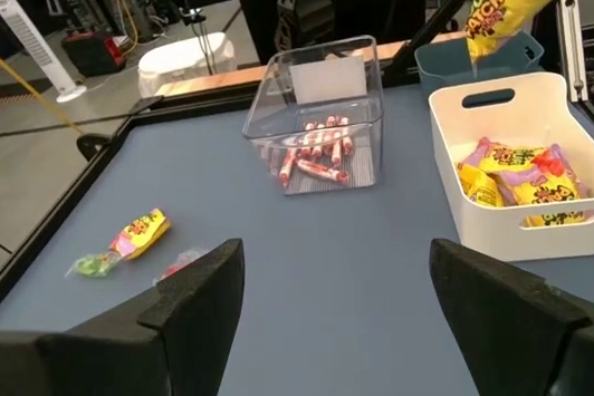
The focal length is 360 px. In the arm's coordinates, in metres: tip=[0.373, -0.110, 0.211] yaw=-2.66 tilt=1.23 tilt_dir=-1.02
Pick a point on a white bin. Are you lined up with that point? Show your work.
White bin: pixel (536, 174)
Spot straight below the gripper: below the image
Offset right in the image ≈ 0.185 m
Offset up in the image ≈ 0.206 m
Image right, in the arm's axes = (cos(yaw), sin(yaw)) = (cos(-2.66), sin(-2.66)) = (-0.886, -0.463)
Image up, in the arm's axes = (-sin(yaw), cos(yaw)) = (0.463, -0.886)
Move = offset right × image right + offset up × image up = 0.185 × (-0.886, -0.463) + 0.206 × (0.463, -0.886) = (-0.069, -0.268) m
New position = tip + move = (0.373, -0.110) + (-0.069, -0.268) = (0.304, -0.378) m
Distance to move = √((-0.069)² + (-0.268)²) = 0.277 m
Lined up (within 0.02 m)? 0.277 ≥ 0.02, so no
